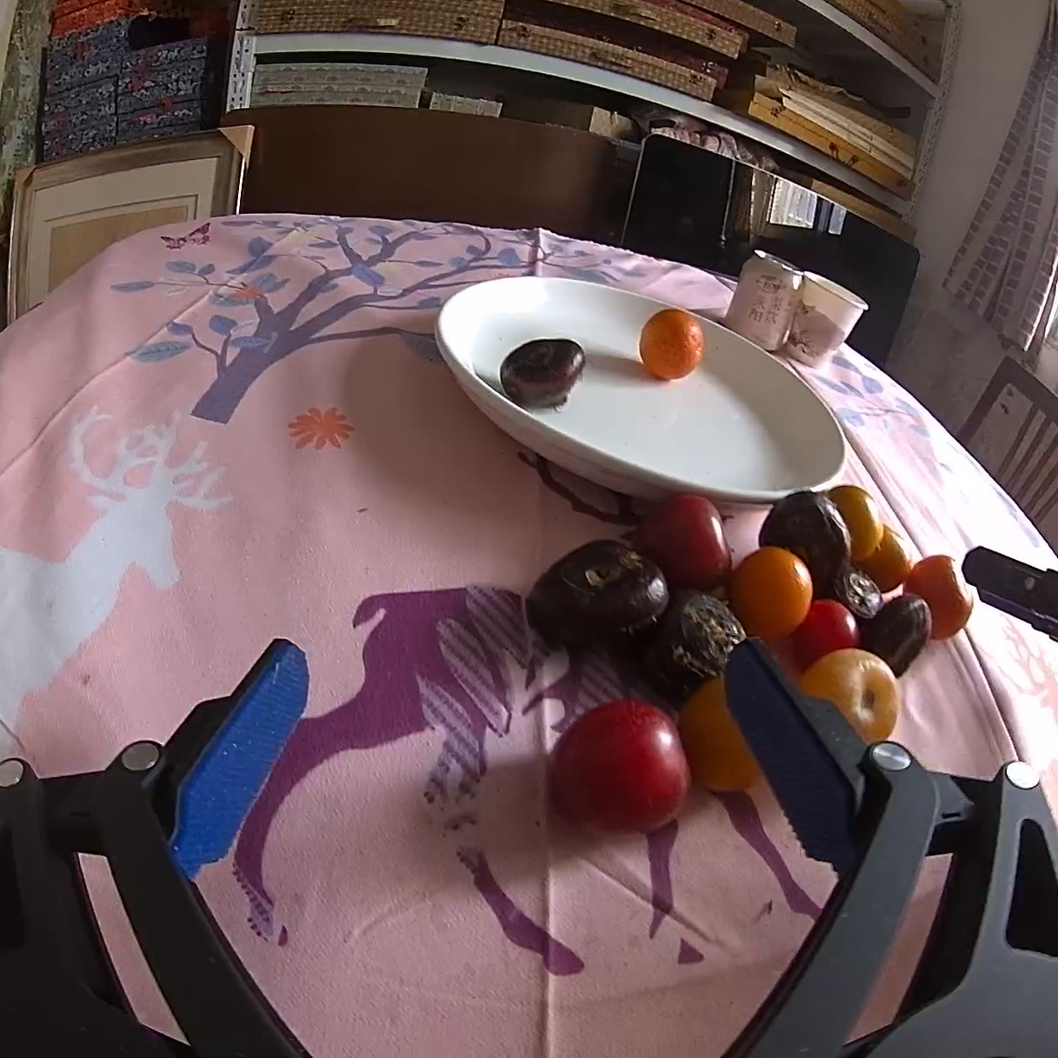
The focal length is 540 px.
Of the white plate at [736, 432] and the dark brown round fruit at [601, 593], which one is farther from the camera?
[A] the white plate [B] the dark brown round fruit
A

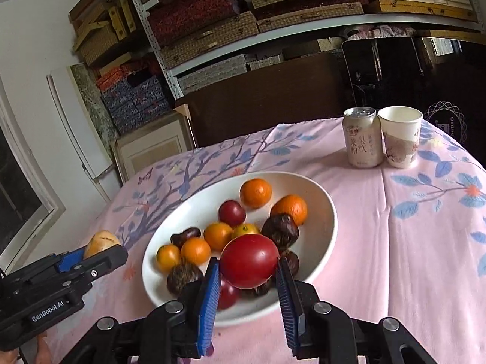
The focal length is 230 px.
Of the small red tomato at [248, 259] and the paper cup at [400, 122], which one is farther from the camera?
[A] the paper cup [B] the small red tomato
A

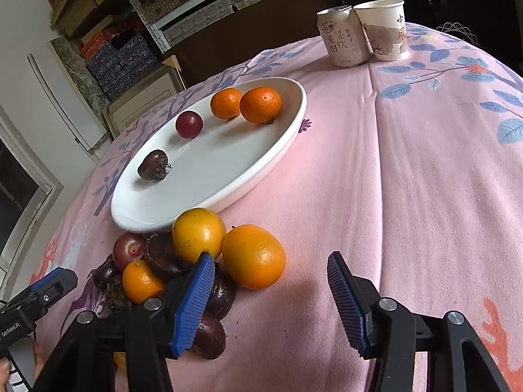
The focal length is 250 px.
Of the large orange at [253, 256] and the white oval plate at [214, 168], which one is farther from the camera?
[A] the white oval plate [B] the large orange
A

